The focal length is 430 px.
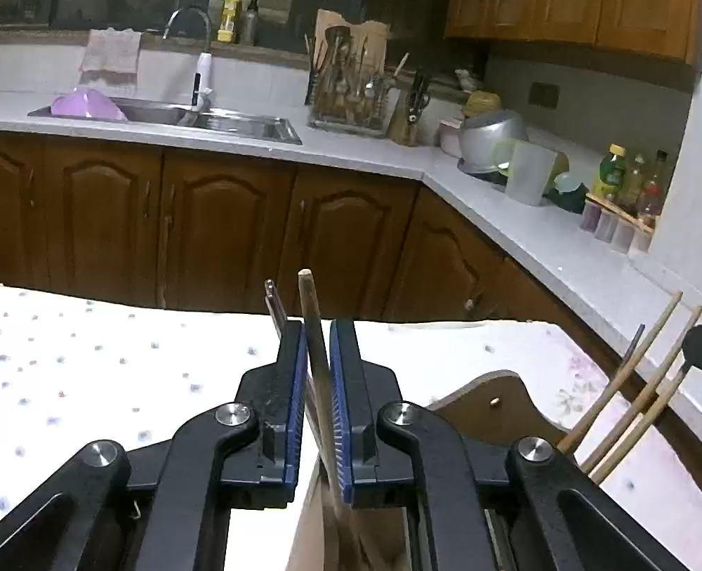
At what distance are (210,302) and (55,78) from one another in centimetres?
107.4

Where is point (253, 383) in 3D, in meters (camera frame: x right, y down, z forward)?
(-0.022, 0.023, 0.096)

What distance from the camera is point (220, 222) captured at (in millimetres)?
1130

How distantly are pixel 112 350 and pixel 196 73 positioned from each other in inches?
52.31

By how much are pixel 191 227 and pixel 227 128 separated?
1.190ft

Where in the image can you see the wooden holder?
(347, 569)

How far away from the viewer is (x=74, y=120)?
94.6cm

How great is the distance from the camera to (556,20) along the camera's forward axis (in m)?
0.954

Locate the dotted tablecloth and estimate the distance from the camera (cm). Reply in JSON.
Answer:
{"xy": [17, 393], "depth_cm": 28.1}

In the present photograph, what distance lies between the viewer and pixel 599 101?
115.8 centimetres

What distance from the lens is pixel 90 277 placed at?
1110 mm

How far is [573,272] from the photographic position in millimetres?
710

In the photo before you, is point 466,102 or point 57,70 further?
point 466,102

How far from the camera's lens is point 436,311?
1081mm

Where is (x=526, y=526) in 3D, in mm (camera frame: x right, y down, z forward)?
(31, 43, 63)

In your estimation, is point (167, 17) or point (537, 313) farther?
point (167, 17)

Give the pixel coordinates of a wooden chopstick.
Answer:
(314, 323)

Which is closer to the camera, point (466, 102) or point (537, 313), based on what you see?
point (537, 313)

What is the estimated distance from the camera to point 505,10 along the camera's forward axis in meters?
1.172

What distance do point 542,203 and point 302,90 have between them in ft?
3.110
